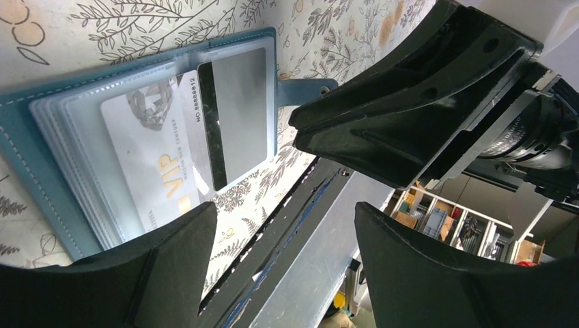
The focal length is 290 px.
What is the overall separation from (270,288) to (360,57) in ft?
0.989

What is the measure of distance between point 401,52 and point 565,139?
12.2cm

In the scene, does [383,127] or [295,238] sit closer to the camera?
[383,127]

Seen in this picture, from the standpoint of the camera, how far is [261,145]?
22.3cm

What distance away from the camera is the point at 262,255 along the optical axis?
320 millimetres

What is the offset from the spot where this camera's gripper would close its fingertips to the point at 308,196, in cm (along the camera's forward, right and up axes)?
(21.8, 2.4, -1.8)

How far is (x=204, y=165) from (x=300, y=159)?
0.474 ft

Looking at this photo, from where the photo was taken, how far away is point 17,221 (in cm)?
11.9

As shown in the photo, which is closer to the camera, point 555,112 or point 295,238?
point 555,112

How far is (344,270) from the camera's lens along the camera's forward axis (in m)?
0.754

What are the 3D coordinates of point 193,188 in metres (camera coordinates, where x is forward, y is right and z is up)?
(0.180, -0.060, -0.013)

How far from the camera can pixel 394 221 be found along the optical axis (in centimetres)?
11.1

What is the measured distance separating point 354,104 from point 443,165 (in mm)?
68

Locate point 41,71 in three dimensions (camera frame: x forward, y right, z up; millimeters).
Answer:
(107, -92, 35)

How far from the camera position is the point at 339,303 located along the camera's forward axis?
3.364 feet

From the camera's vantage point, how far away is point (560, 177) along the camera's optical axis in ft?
0.740

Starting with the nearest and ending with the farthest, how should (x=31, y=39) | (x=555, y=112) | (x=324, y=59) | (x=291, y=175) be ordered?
(x=31, y=39) → (x=555, y=112) → (x=324, y=59) → (x=291, y=175)

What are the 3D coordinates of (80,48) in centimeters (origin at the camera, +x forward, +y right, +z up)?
(11.4, -8.3, 4.7)

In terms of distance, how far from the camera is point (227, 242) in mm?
255

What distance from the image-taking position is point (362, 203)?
5.61 inches

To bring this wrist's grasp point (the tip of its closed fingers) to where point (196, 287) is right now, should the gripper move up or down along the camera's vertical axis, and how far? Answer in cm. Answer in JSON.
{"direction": "down", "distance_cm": 2.9}

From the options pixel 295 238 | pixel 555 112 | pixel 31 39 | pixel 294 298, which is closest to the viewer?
pixel 31 39

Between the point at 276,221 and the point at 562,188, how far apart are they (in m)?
0.249

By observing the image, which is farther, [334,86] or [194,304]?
[334,86]

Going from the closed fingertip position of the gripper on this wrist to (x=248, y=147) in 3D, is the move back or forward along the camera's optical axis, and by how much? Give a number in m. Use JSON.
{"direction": "forward", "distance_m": 0.061}

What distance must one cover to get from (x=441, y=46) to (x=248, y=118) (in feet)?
0.418

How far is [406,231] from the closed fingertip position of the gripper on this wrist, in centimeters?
6.4
